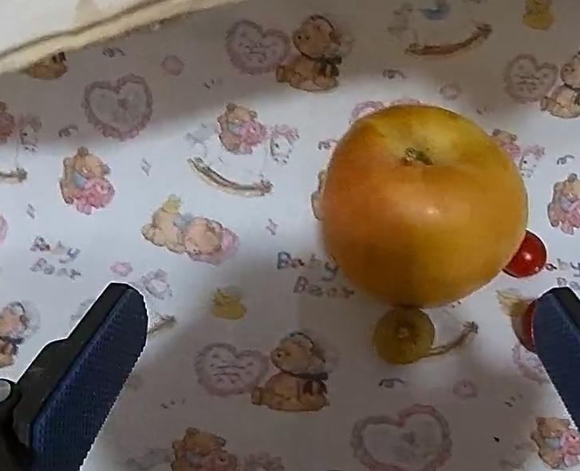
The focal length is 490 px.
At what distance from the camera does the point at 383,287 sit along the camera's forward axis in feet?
0.610

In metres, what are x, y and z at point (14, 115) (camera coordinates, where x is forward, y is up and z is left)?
(0.221, 0.056, 0.145)

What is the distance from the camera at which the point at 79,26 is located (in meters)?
0.134

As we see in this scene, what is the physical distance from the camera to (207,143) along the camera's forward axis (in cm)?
23.6

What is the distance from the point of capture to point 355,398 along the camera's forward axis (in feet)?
0.598

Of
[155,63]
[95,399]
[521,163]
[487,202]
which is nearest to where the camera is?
[95,399]

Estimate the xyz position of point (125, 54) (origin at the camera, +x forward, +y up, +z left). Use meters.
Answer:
(0.210, 0.082, 0.079)

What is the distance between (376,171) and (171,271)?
113 millimetres

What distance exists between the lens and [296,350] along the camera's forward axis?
199mm

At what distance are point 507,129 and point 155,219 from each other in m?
0.185

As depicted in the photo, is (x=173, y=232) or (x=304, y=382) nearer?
(x=304, y=382)

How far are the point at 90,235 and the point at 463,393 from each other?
0.193 meters

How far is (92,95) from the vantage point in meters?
0.220

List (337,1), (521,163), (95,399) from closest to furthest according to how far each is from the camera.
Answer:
1. (95,399)
2. (337,1)
3. (521,163)

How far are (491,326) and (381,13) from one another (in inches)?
5.84

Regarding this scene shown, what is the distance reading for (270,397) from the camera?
183 mm

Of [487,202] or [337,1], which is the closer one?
[487,202]

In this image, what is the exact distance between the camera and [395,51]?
0.676 ft

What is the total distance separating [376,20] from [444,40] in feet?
0.110

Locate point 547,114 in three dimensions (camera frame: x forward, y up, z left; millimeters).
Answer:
(220, 58, -132)

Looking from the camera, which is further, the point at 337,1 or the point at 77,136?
the point at 77,136

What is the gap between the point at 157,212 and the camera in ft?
0.806

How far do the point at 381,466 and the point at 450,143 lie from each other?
0.416 ft
